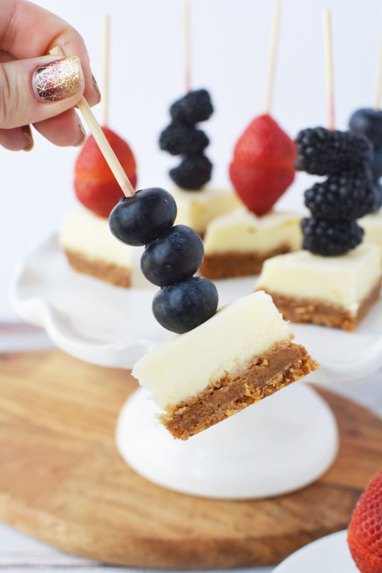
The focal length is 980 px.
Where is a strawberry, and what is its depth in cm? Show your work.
Pixel: (263, 164)
Opposite edges: (257, 214), (268, 115)
Apparent span = √((268 - 257)² + (214 - 115)²) = 100 px
Physical span ≈ 4.2 cm
Distance from the camera = focal length × physical span / apparent span = 980 × 4.2 / 100 = 41.2 cm
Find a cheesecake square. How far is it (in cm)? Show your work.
Pixel: (221, 366)
Opposite edges: (154, 400), (290, 332)
Apparent span = √((290 - 154)² + (400 - 332)²) = 152 px
Physical span ≈ 4.0 cm
Distance from the camera = focal length × physical span / apparent span = 980 × 4.0 / 152 = 25.8 cm
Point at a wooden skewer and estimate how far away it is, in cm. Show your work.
Pixel: (102, 140)
Opposite edges: (54, 48), (130, 196)
Apparent span = √((130 - 54)² + (196 - 48)²) = 166 px
Physical span ≈ 4.2 cm
Distance from the camera = focal length × physical span / apparent span = 980 × 4.2 / 166 = 24.8 cm
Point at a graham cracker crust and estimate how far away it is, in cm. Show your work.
Pixel: (239, 390)
Opposite edges: (167, 429), (307, 353)
Apparent span = √((307 - 167)² + (429 - 353)²) = 159 px
Physical span ≈ 4.2 cm
Distance from the camera = focal length × physical span / apparent span = 980 × 4.2 / 159 = 25.9 cm
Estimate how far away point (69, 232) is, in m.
0.435
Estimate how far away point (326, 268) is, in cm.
36.1
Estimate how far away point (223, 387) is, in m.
0.258
